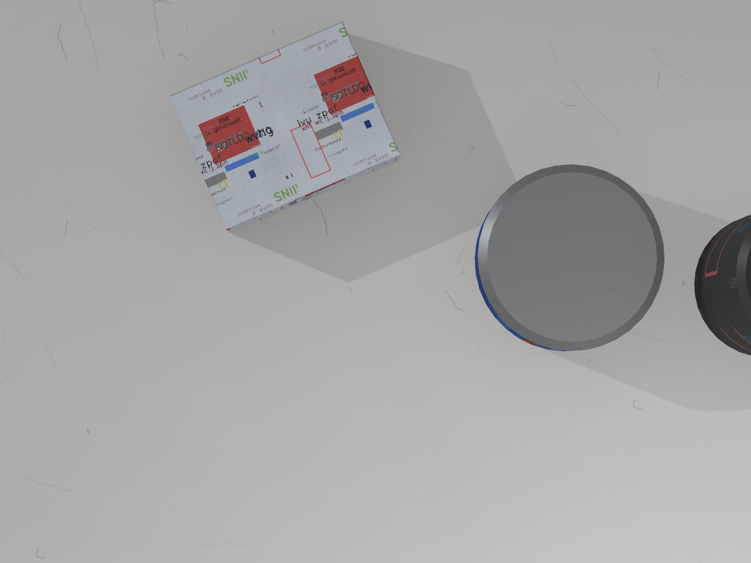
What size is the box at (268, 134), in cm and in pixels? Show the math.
True size ≈ 8.7 cm
Opposite edges: (198, 165), (371, 90)
Size in the image = √((371 - 198)² + (165 - 90)²) = 189 px
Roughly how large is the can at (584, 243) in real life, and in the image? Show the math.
True size ≈ 8.6 cm
Opposite edges: (503, 325), (636, 192)
Size in the image = √((636 - 503)² + (325 - 192)²) = 188 px
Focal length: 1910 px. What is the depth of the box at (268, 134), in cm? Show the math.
Depth = focal length × true size / size in the image = 1910 × 8.7 / 189 = 87.9 cm
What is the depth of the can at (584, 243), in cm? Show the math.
Depth = focal length × true size / size in the image = 1910 × 8.6 / 188 = 87.4 cm
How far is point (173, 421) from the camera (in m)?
0.898
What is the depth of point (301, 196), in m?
0.873
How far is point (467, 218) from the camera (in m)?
0.902
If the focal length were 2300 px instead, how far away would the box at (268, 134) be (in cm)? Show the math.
Depth = focal length × true size / size in the image = 2300 × 8.7 / 189 = 105.9 cm
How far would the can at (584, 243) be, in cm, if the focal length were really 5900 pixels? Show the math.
Depth = focal length × true size / size in the image = 5900 × 8.6 / 188 = 269.9 cm
